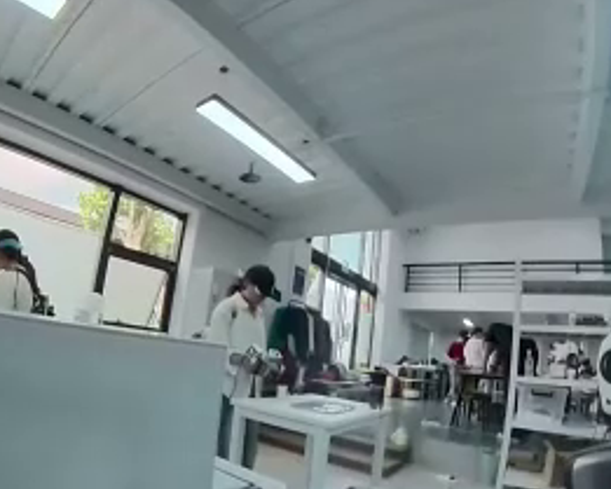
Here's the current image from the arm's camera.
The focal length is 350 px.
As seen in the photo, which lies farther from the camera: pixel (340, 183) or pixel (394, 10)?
Pixel (340, 183).

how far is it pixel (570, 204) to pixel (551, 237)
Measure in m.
2.81 meters.

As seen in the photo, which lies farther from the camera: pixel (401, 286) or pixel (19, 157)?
Pixel (401, 286).

